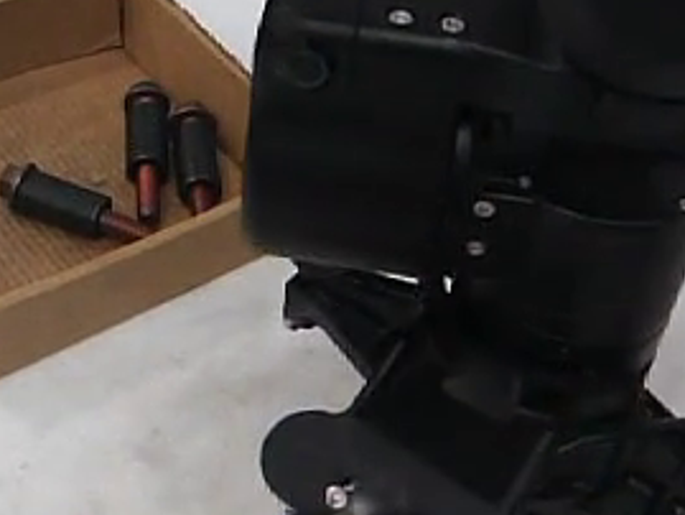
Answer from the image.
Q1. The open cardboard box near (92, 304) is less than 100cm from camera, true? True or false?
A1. True.

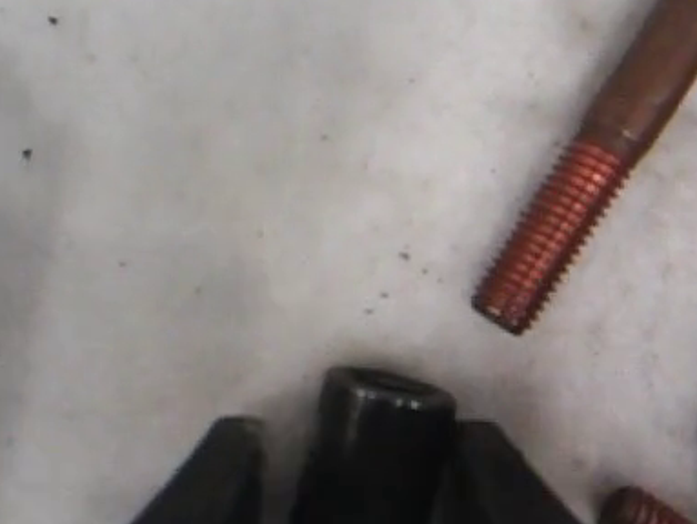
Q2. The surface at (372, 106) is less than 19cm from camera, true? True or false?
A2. True.

